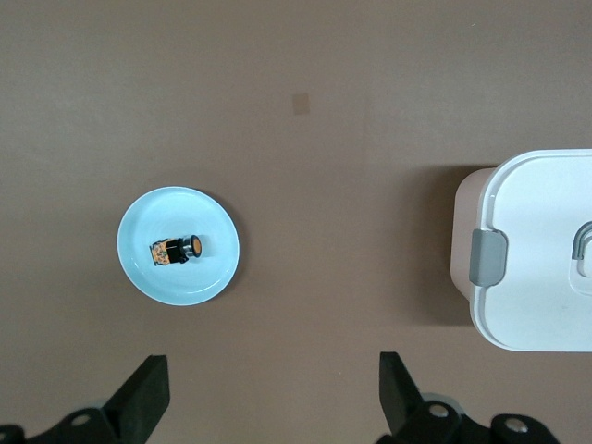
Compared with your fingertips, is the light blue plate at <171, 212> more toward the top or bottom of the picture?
top
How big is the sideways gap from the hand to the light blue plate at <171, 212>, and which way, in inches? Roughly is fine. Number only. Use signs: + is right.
-7
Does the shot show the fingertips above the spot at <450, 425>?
yes
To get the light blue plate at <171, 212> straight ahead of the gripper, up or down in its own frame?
up
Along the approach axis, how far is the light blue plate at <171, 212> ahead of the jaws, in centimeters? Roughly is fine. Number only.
39
